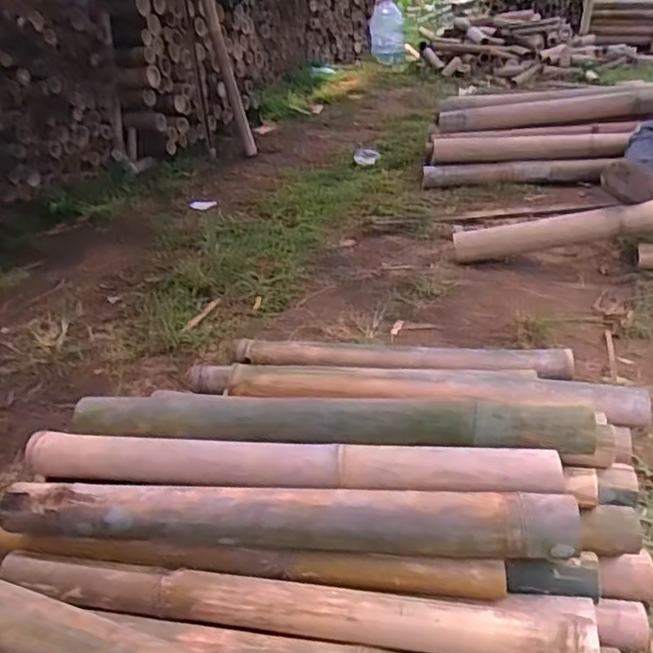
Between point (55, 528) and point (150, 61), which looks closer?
point (55, 528)

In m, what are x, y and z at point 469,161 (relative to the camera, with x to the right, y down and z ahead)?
(0.505, -0.583, 2.193)

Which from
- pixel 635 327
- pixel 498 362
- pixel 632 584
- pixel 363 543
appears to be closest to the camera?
pixel 363 543

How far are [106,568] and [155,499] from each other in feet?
0.348

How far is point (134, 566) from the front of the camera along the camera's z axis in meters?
0.806

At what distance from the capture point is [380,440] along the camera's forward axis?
0.804 m

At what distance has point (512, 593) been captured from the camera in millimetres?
717

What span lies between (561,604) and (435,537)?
0.155 metres

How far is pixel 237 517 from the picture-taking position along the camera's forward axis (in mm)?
720

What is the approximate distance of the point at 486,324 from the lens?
1.458m

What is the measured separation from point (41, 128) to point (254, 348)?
1092 mm

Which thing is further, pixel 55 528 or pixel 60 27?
pixel 60 27

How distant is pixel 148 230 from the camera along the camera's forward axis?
6.021 ft

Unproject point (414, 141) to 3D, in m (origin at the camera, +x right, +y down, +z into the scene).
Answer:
(0.368, -0.775, 2.605)

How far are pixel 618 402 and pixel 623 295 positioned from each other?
2.192ft

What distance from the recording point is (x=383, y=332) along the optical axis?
1.423 metres

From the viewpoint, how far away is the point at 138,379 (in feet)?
4.553

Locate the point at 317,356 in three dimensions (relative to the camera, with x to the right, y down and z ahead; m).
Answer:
(-0.018, 0.063, 1.322)

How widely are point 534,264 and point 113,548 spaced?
4.184ft

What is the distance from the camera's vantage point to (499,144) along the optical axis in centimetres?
218.5

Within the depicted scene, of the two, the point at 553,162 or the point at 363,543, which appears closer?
the point at 363,543

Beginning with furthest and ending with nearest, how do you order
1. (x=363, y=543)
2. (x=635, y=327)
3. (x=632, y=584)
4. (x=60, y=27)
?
1. (x=60, y=27)
2. (x=635, y=327)
3. (x=632, y=584)
4. (x=363, y=543)

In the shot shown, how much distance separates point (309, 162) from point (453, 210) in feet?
2.495
